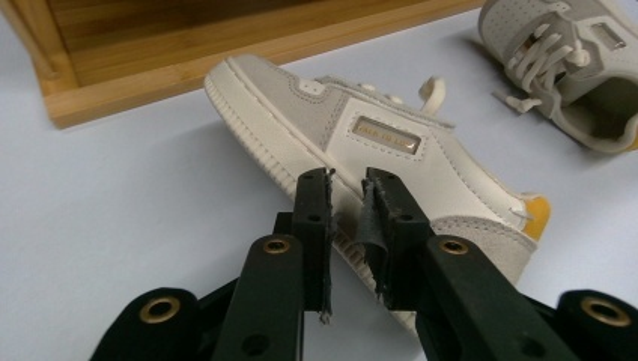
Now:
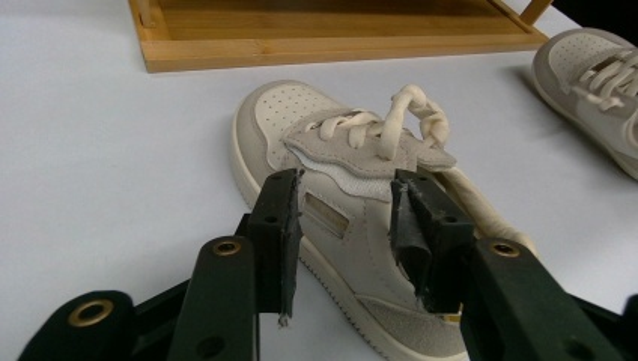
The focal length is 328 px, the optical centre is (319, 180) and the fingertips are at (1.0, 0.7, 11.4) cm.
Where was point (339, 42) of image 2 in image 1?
[271, 46]
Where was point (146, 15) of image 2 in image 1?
[45, 67]
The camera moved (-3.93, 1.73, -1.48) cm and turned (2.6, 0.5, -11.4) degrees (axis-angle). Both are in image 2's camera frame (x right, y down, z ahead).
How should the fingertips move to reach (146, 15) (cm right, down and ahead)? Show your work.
Match in image 1: (45, 67)
Lens distortion: small
Corrected for the turn = (45, 67) rotated by (-2.6, -0.5, 11.4) degrees = (71, 31)
Parallax in x = 71 - 146 = -75 px
Pixels from centre = 71 - 319 = -248 px
Depth = (focal length * move right - pixels from centre * move ahead) / parallax = (328 * (-3.93) - (-248) * (-1.48)) / (-75) = (-1289.04 - 367.04) / (-75) = -1656.08 / (-75) = 22.1 cm
Right of the camera: about -11.8 cm
Down from the camera: about -11.3 cm
Offset = (right, down, depth) - fingertips = (-11.8, -11.3, 22.1) - (1.0, 0.7, 11.4) = (-12.8, -12.0, 10.7) cm
Between the fingers? no
